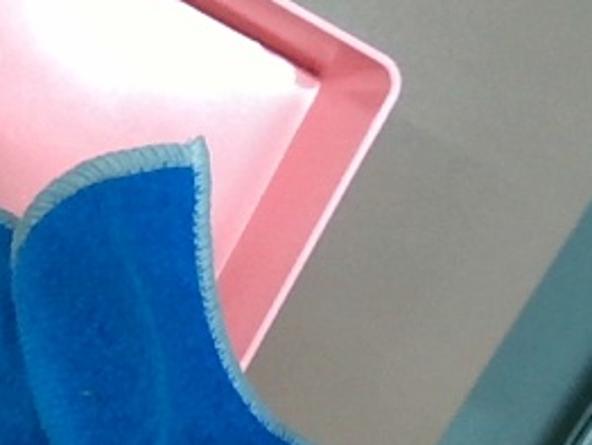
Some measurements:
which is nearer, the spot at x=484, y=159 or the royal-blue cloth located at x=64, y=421 The royal-blue cloth located at x=64, y=421
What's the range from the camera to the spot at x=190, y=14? 490 mm
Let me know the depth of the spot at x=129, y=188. 151 mm
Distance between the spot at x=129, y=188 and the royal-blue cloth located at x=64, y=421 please 42 mm
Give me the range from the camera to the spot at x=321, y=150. 470 mm
